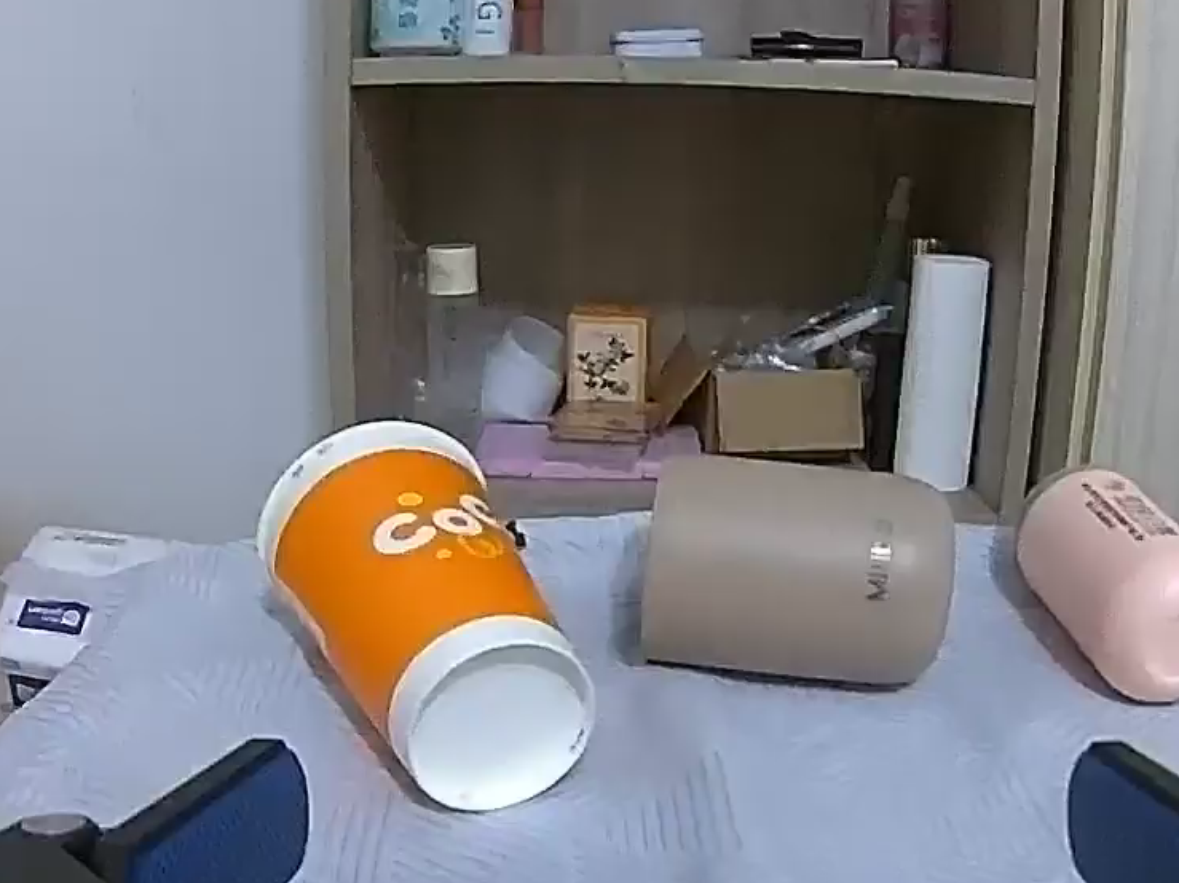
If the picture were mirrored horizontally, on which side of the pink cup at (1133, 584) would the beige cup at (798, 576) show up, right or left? right
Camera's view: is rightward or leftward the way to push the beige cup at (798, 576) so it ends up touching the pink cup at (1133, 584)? rightward
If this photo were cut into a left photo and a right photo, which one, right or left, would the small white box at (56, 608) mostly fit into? left
